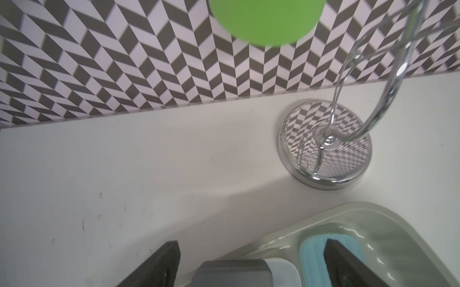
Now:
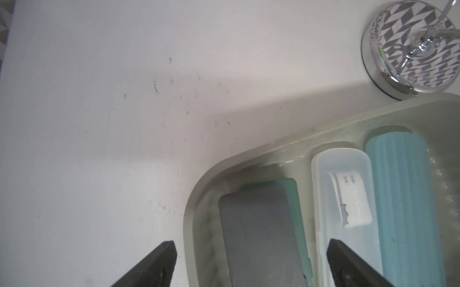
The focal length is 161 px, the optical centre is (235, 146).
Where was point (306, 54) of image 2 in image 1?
[226, 161]
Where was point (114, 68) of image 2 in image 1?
[48, 212]
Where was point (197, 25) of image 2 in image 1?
[128, 155]
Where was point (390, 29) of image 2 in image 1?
[295, 128]
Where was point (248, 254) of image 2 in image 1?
out of view
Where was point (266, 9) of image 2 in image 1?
[189, 128]
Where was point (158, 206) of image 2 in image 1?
out of view
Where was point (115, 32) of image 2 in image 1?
[56, 176]
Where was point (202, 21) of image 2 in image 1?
[133, 150]
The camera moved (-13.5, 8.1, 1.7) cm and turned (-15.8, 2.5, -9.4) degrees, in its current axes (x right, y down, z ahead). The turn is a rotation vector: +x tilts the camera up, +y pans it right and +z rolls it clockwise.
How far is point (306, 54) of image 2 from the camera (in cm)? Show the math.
Same point in image 1: (226, 161)
Lens distortion: small, but non-square pixels can throw off triangulation
Depth by eye ~ 25.3 cm
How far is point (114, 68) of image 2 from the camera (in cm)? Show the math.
Same point in image 1: (48, 212)
Lens distortion: small, but non-square pixels can throw off triangulation
Depth by eye ~ 23.0 cm
